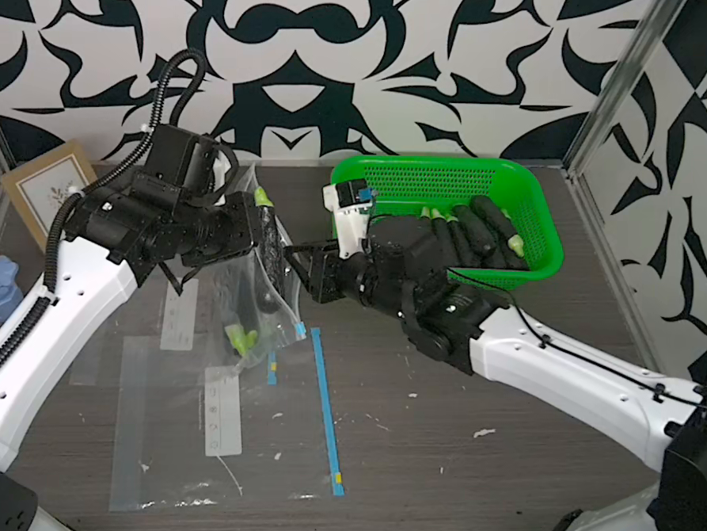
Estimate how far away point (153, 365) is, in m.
0.95
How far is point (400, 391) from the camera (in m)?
0.93
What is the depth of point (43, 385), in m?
0.46
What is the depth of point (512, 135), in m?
1.24
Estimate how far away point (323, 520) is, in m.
0.82
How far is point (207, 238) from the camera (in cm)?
62.8
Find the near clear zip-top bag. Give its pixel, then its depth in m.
(196, 420), 0.897 m
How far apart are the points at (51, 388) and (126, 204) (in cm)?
16.7
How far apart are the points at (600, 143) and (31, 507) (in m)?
1.18
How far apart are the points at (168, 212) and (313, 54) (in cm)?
62.6
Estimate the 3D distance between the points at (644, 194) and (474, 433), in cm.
53.9
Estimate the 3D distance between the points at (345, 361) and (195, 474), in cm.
28.3
